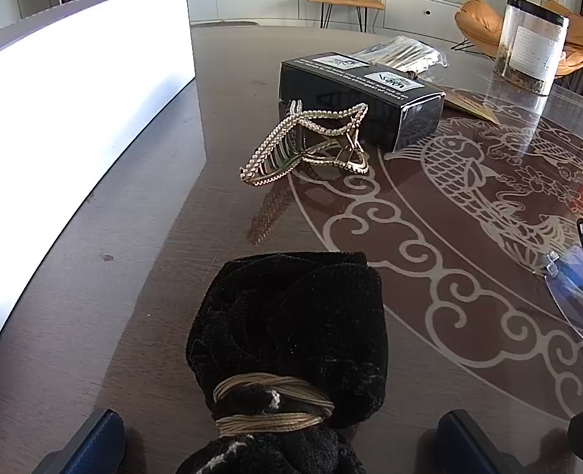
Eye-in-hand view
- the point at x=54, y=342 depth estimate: 12.1 cm
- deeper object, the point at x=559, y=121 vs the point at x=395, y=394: The point at x=559, y=121
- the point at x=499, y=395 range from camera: 10.9 cm
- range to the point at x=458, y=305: 13.7 cm
